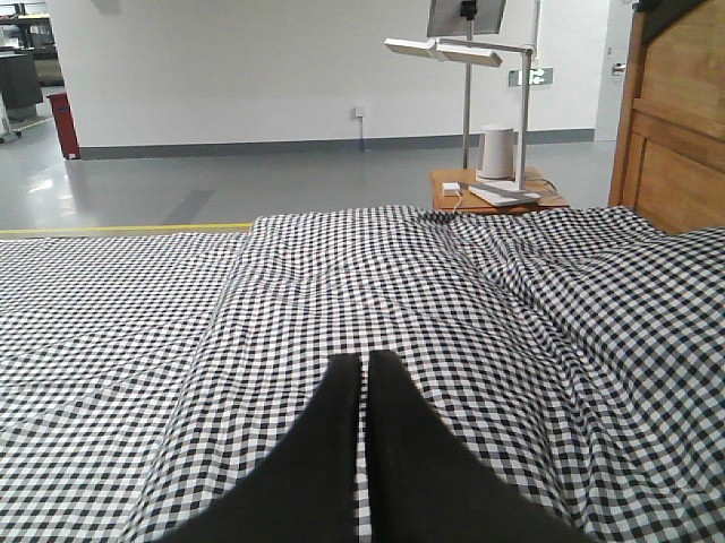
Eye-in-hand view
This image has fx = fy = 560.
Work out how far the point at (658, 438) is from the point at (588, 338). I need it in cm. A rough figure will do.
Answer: They're about 22 cm apart.
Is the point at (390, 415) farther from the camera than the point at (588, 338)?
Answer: no
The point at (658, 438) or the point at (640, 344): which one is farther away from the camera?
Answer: the point at (640, 344)
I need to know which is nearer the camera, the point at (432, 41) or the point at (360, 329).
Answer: The point at (360, 329), I think.
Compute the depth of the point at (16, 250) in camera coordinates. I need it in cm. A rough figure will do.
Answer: About 155 cm.
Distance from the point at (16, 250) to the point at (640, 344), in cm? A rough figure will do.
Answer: It comes to 155 cm.
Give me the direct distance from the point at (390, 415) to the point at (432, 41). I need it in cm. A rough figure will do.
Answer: About 159 cm, straight-line.
